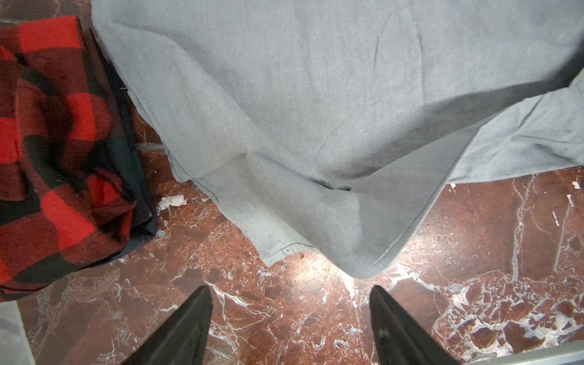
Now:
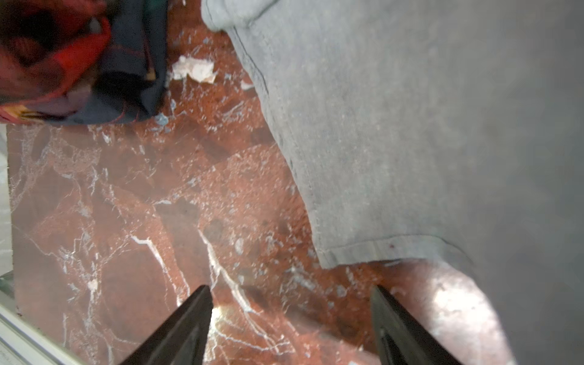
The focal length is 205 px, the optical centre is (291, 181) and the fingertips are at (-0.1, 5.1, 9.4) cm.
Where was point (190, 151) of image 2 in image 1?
[184, 242]
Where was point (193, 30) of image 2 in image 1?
[165, 183]
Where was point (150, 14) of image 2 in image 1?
[141, 182]
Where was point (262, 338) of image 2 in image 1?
[259, 315]
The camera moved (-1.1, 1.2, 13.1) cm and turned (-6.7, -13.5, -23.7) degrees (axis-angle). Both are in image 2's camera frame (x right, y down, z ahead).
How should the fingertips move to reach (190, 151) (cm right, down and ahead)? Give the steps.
Match in image 1: (184, 242)
Lens distortion: small, but non-square pixels can throw off triangulation
Depth ~ 12.6 cm
Right of the camera = (x - centre x) * depth / focal length = (190 - 291) * 12.6 / 205 = -6.2 cm
Down from the camera = (y - centre y) * depth / focal length = (151 - 181) * 12.6 / 205 = -1.8 cm
From the fingertips = (right, down, depth) - fingertips = (-6.2, -1.8, 12.6) - (-0.1, 5.1, 9.4) = (-6.1, -6.9, 3.2) cm
Would closing now pinch that exact spot? no
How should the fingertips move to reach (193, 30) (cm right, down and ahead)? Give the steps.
Match in image 1: (165, 183)
Lens distortion: small
Without the rotation = (165, 183) rotated by (6.7, 13.5, 23.7) degrees = (235, 123)
Disparity in y = 123 - 30 = 93 px
Pixels from centre = 123 - 181 = -58 px
Depth = (focal length * move down - pixels from centre * move ahead) / disparity = (205 * 1.2 - (-58) * 13.1) / 93 = (246 - (-759.8)) / 93 = 1005.8 / 93 = 10.8 cm
Right of the camera ~ -5.2 cm
Down from the camera ~ -7.4 cm
From the fingertips = (right, down, depth) - fingertips = (-5.2, -7.4, 10.8) - (-0.1, 5.1, 9.4) = (-5.1, -12.5, 1.4) cm
Would closing now pinch that exact spot? no
